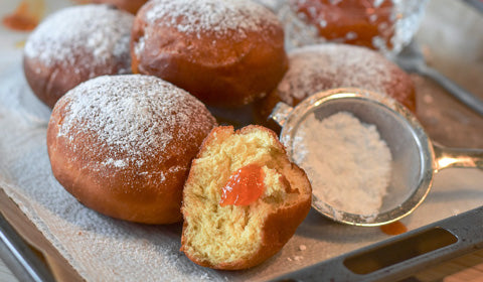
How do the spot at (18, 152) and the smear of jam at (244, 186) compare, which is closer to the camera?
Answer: The smear of jam at (244, 186).
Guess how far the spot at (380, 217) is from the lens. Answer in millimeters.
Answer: 371 mm.
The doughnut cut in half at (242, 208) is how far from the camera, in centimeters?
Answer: 33.2 cm.
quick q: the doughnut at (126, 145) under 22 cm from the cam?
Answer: No.
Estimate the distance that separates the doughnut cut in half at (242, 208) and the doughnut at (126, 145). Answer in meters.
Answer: 0.066 m.
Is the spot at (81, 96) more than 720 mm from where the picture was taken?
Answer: No.
